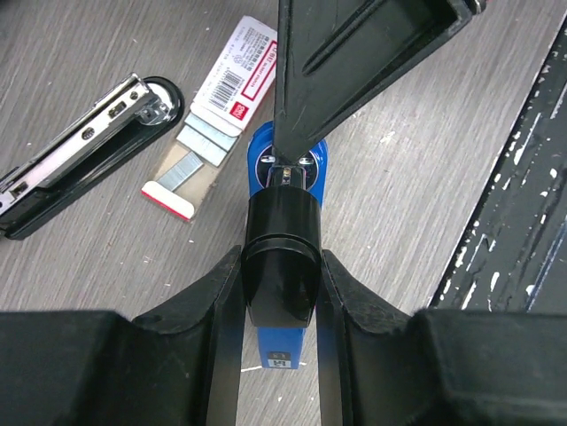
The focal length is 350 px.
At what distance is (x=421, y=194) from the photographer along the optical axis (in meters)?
0.247

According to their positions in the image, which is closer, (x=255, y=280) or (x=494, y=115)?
(x=255, y=280)

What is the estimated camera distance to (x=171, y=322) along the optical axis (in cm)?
6.9

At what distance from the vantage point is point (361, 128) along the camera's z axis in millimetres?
246

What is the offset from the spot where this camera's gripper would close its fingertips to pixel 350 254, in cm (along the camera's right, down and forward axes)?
(4.9, 1.1, 9.7)

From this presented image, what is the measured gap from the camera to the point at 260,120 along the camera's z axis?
0.800 ft

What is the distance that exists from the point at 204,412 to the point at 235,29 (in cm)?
22.7

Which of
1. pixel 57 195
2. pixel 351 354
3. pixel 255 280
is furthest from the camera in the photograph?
pixel 57 195

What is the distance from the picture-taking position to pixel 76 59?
0.786 ft

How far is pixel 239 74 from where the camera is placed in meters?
0.231

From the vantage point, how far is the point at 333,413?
96mm

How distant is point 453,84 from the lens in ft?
0.811

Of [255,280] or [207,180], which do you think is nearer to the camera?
[255,280]

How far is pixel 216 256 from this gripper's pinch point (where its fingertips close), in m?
0.105

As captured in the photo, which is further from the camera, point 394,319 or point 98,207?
point 98,207

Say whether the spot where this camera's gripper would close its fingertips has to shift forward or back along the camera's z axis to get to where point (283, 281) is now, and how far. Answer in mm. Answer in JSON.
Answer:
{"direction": "back", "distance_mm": 29}

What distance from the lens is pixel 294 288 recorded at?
12.2 cm

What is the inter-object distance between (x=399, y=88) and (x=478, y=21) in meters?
0.076

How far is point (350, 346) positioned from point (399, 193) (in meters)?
0.191

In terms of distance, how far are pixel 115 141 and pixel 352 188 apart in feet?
0.537

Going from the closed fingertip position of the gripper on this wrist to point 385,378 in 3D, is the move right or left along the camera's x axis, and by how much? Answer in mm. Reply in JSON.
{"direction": "right", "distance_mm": 19}

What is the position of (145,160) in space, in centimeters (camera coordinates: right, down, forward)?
(-9.6, -3.8, 24.2)

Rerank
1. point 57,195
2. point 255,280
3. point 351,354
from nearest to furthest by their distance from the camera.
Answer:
1. point 351,354
2. point 255,280
3. point 57,195

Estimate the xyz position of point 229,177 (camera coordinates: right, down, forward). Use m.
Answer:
(-0.038, -0.026, 0.243)

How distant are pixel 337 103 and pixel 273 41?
127 millimetres

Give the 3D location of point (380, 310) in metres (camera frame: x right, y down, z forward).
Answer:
(0.023, 0.023, 0.082)

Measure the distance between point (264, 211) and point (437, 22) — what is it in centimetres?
8.5
